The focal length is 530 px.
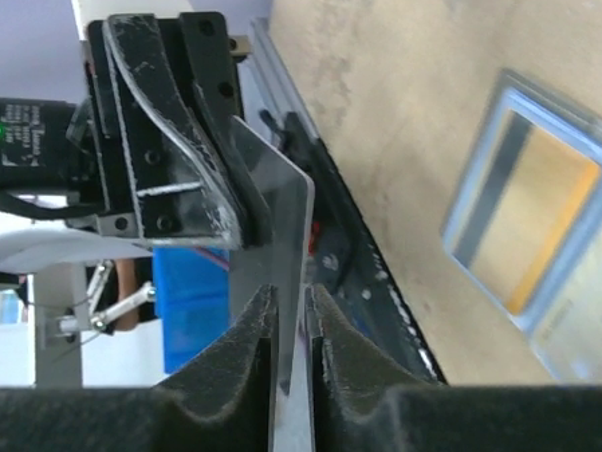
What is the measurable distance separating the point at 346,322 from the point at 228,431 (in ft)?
0.17

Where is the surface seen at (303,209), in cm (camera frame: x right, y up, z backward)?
(0.1, 0.4, -14.7)

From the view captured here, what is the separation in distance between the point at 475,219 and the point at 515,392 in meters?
0.24

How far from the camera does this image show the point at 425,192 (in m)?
0.34

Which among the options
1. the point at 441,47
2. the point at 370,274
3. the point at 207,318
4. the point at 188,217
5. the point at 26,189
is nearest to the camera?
the point at 188,217

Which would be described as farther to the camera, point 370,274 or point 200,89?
point 370,274

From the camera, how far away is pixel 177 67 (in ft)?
0.75

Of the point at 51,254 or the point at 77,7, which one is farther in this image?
the point at 51,254

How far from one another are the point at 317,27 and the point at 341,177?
150 millimetres

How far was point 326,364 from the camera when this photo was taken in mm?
91

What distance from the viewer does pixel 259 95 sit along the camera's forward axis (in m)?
0.66

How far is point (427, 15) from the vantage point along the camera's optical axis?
32.6 centimetres

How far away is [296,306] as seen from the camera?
0.16 meters

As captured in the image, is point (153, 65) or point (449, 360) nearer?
point (153, 65)

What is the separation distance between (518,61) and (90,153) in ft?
0.76

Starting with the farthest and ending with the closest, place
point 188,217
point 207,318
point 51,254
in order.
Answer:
point 207,318
point 51,254
point 188,217

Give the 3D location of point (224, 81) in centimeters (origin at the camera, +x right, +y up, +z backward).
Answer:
(-3.3, 6.3, -23.0)

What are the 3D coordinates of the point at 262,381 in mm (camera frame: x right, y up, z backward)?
(-8, -31, -104)

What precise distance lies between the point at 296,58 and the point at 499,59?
0.32 meters

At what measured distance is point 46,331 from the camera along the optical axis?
1156 mm

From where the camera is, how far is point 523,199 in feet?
0.78

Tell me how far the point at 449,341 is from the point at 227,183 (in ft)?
0.66

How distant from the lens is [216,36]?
0.24 m
